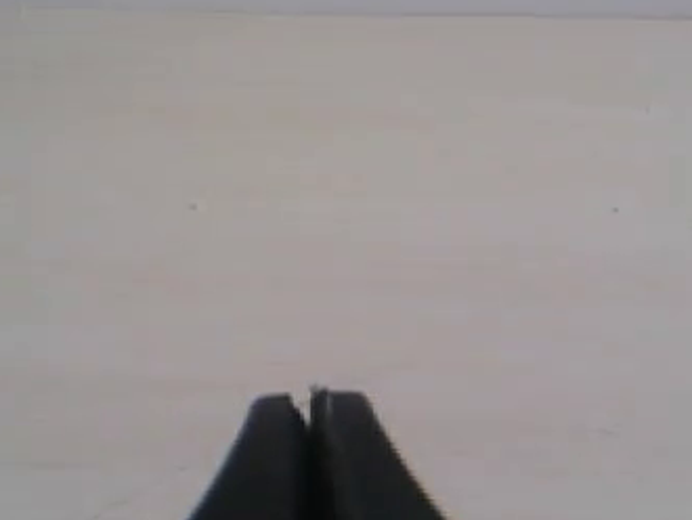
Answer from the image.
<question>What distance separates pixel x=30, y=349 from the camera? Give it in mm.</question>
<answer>404 mm</answer>
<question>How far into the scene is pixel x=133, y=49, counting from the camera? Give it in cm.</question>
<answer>61.0 cm</answer>
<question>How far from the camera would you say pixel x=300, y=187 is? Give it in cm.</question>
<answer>49.8 cm</answer>
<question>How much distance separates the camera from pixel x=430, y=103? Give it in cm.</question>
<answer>56.9 cm</answer>
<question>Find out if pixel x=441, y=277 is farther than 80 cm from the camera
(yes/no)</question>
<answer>no</answer>
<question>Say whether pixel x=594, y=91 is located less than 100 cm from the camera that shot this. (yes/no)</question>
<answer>yes</answer>
